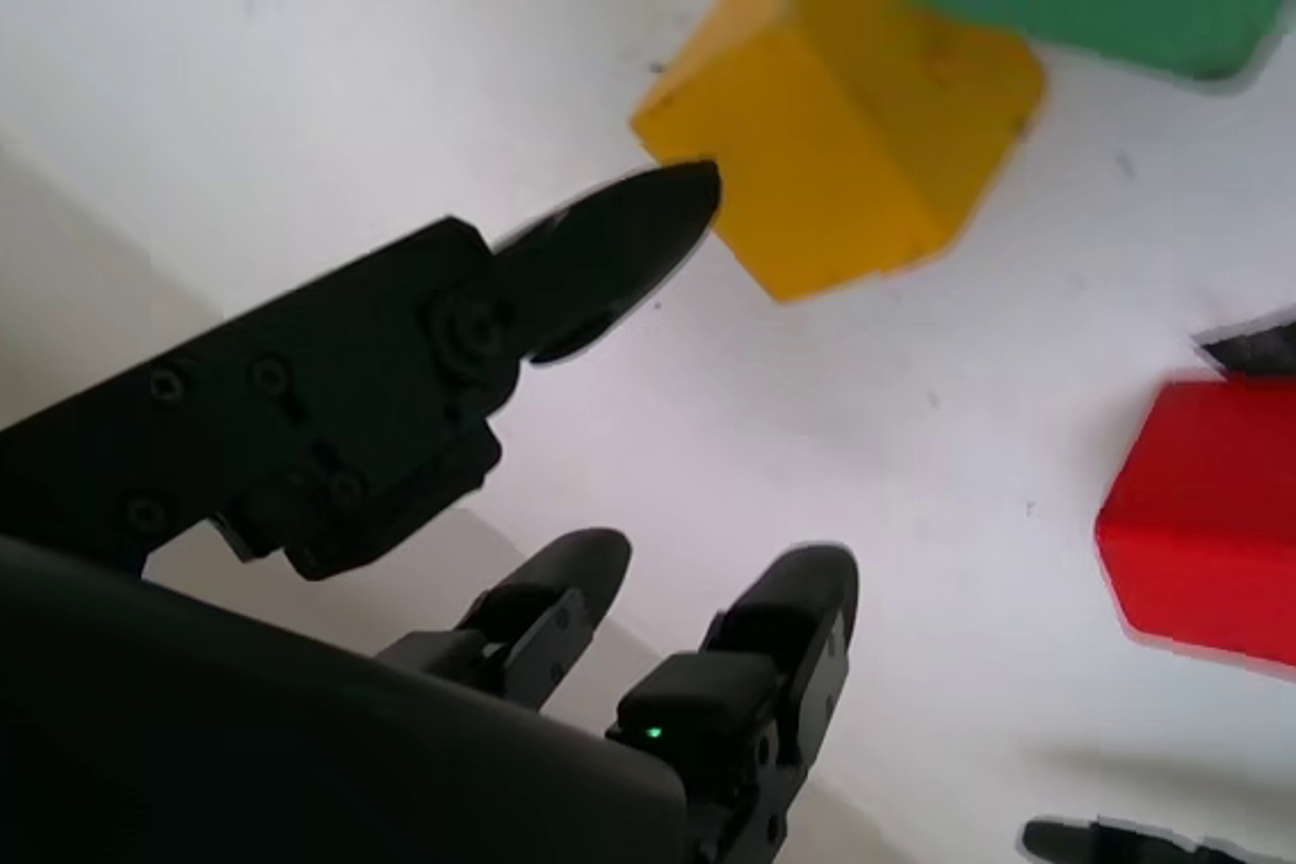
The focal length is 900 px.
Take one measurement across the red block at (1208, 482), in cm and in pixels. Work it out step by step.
True size ≈ 5.9 cm
Opposite edges: (1208, 381), (1208, 646)
Size in pixels = 646 − 381 = 265 px
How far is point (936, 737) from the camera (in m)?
0.53
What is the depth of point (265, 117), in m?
0.36
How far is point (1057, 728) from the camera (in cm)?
41.6
